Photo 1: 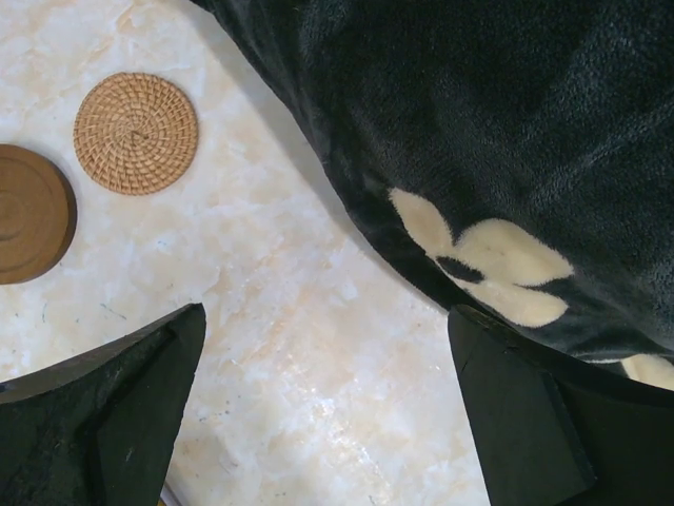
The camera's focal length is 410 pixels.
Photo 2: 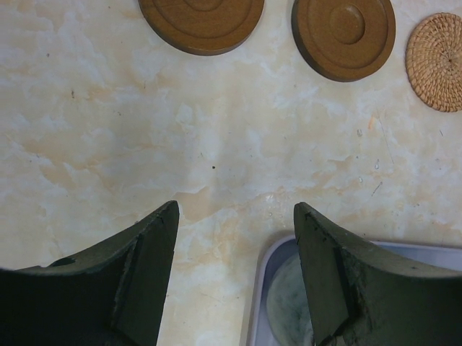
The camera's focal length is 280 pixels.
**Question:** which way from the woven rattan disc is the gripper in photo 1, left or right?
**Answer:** Right

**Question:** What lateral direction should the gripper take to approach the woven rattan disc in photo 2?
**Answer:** Right

